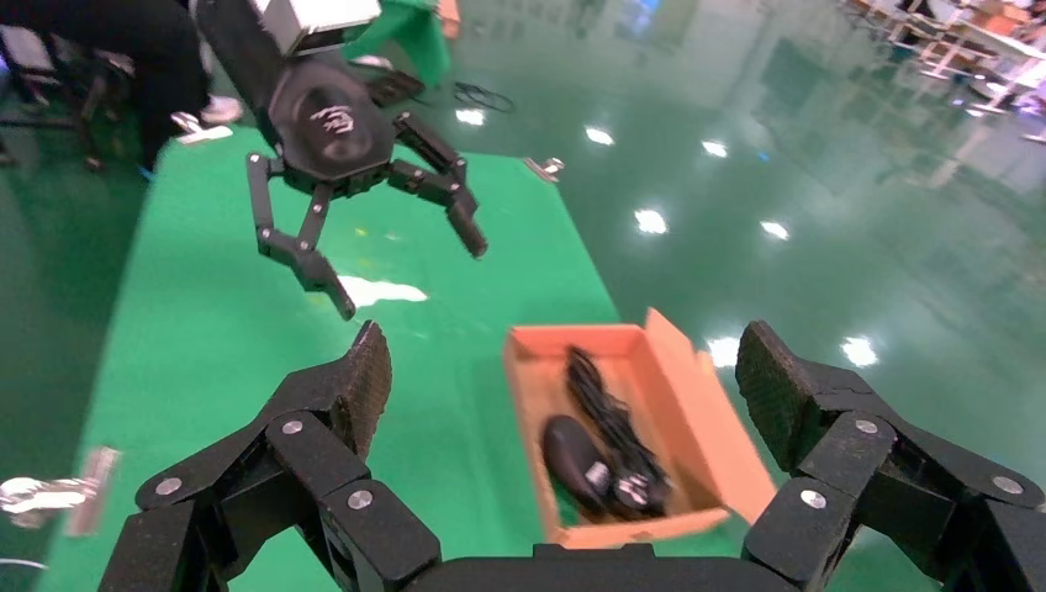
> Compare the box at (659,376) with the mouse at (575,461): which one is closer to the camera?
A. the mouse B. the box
A. the mouse
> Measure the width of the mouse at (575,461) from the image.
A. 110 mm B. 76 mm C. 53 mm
C. 53 mm
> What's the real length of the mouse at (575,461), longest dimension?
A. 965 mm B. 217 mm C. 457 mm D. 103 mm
D. 103 mm
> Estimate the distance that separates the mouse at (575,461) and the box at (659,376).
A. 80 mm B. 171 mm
B. 171 mm
